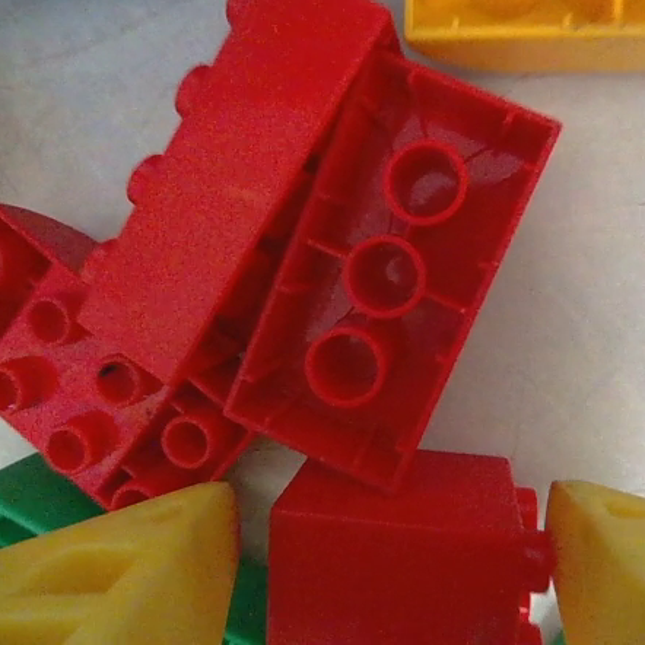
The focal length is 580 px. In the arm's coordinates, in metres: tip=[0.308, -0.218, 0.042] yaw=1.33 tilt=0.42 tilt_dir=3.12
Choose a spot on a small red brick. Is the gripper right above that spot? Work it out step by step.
Small red brick: pixel (394, 530)
Where the gripper would land: (390, 513)
Gap right in the image: about 0.001 m
Gap up in the image: about 0.002 m
Image right, in the arm's axes = (cos(yaw), sin(yaw)) = (cos(1.33), sin(1.33)) = (0.238, 0.971)
Image up, in the arm's axes = (-sin(yaw), cos(yaw)) = (-0.971, 0.238)
Move = gap right * image right + gap up * image up = 0.001 * (0.238, 0.971) + 0.002 * (-0.971, 0.238) = (-0.002, 0.001) m
Goal = tip + move = (0.308, -0.218) + (-0.002, 0.001) = (0.306, -0.217) m
Length of the move = sqrt((-0.002)^2 + 0.001^2) = 0.002 m
Lined up (within 0.02 m)? 0.002 < 0.02, so yes
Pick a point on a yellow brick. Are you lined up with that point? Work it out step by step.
Yellow brick: pixel (628, 5)
Where the gripper would land: (390, 513)
Gap right in the image: about 0.037 m
Gap up in the image: about 0.079 m
Image right, in the arm's axes = (cos(yaw), sin(yaw)) = (cos(1.33), sin(1.33)) = (0.238, 0.971)
Image up, in the arm's axes = (-sin(yaw), cos(yaw)) = (-0.971, 0.238)
Move = gap right * image right + gap up * image up = 0.037 * (0.238, 0.971) + 0.079 * (-0.971, 0.238) = (-0.068, 0.055) m
Goal = tip + move = (0.308, -0.218) + (-0.068, 0.055) = (0.240, -0.163) m
Length of the move = sqrt((-0.068)^2 + 0.055^2) = 0.087 m
Lined up (within 0.02 m)? 0.087 >= 0.02, so no
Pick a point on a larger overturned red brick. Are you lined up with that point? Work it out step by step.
Larger overturned red brick: pixel (367, 280)
Where the gripper would land: (390, 513)
Gap right in the image: about -0.004 m
Gap up in the image: about 0.037 m
Image right, in the arm's axes = (cos(yaw), sin(yaw)) = (cos(1.33), sin(1.33)) = (0.238, 0.971)
Image up, in the arm's axes = (-sin(yaw), cos(yaw)) = (-0.971, 0.238)
Move = gap right * image right + gap up * image up = -0.004 * (0.238, 0.971) + 0.037 * (-0.971, 0.238) = (-0.037, 0.005) m
Goal = tip + move = (0.308, -0.218) + (-0.037, 0.005) = (0.271, -0.213) m
Length of the move = sqrt((-0.037)^2 + 0.005^2) = 0.037 m
Lined up (within 0.02 m)? 0.037 >= 0.02, so no
